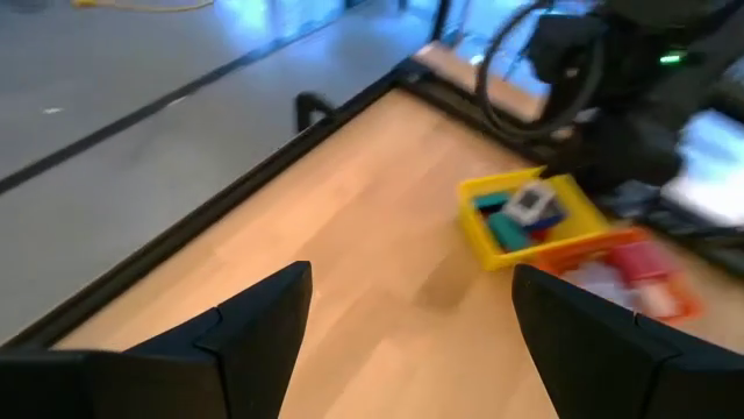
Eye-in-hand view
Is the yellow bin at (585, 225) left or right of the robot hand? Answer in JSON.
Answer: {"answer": "right"}
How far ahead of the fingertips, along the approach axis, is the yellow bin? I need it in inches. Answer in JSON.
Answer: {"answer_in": 13.3}
